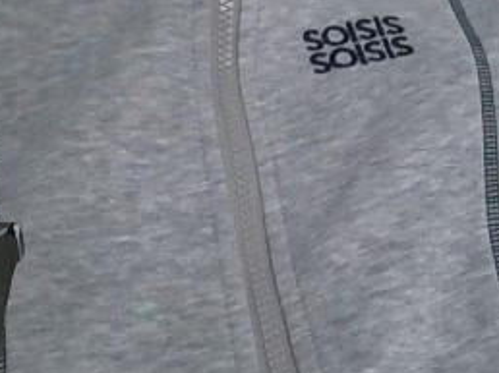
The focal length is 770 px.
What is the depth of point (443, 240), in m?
0.258
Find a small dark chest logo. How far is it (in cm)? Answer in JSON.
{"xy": [364, 41], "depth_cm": 30.2}
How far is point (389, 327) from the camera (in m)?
0.239
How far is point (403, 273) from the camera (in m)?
0.250
